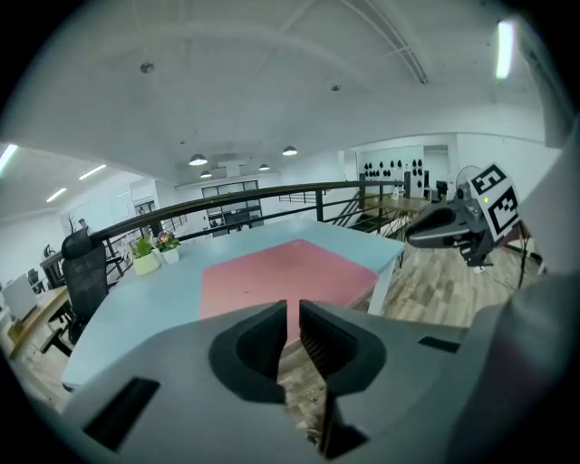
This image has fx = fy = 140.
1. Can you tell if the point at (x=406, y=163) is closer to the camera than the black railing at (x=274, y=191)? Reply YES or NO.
NO
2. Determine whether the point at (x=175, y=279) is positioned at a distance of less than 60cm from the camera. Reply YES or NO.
YES
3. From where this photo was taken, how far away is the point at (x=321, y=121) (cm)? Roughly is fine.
368cm
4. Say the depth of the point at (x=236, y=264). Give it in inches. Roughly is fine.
19in
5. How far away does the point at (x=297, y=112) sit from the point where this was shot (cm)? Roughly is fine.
332cm
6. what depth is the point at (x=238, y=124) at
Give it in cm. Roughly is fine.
343cm
